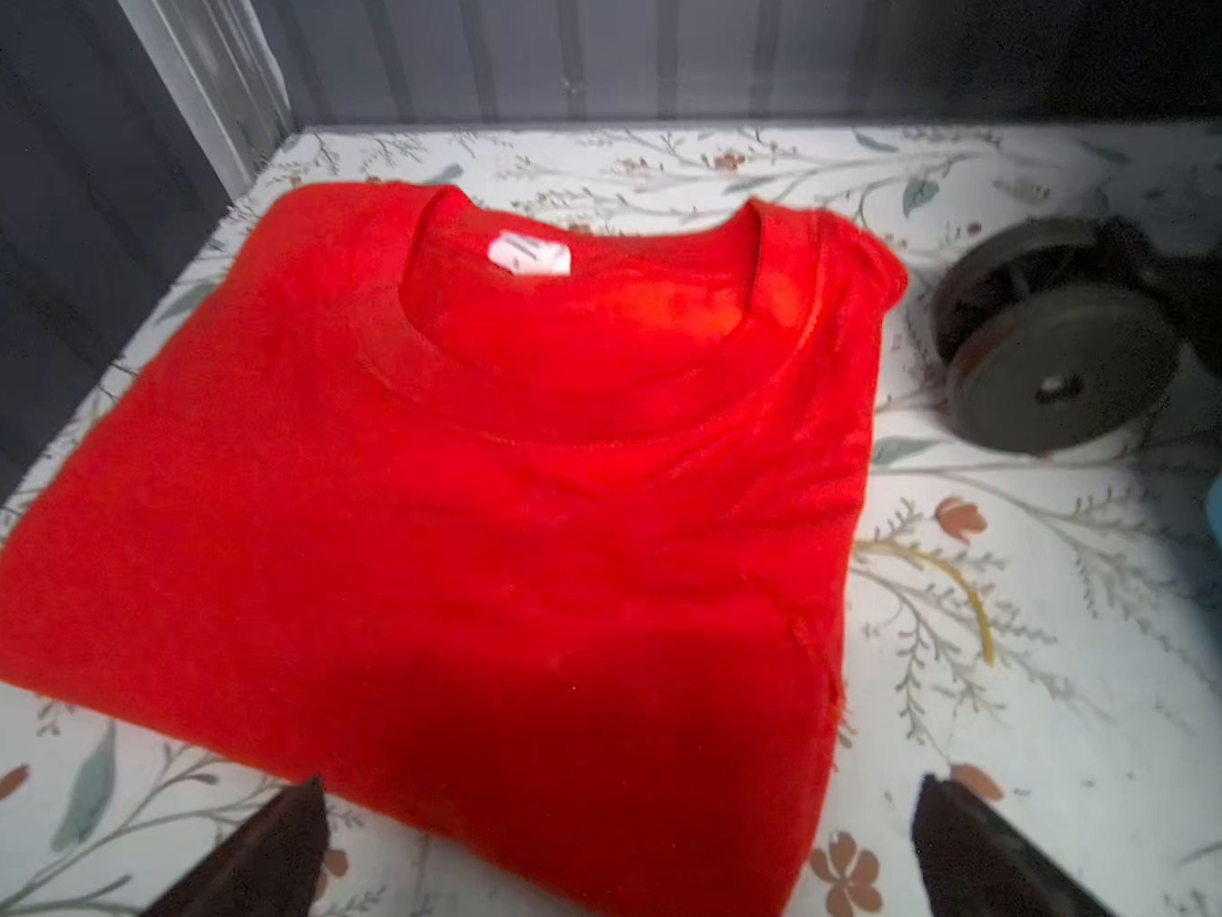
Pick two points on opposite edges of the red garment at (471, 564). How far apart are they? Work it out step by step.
Physical size: about 19.2 cm
Edge pixels: (371, 807), (606, 237)
Size in the image = sqrt((606 - 371)^2 + (807 - 237)^2) = 617 px
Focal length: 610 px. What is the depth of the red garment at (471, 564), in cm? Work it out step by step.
Distance from the camera = focal length * physical size / size in the image = 610 * 19.2 / 617 = 19.0 cm
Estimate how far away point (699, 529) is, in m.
0.179
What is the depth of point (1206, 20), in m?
0.318
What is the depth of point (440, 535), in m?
0.177
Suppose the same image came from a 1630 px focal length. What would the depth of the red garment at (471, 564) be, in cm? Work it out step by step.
Distance from the camera = focal length * physical size / size in the image = 1630 * 19.2 / 617 = 50.7 cm
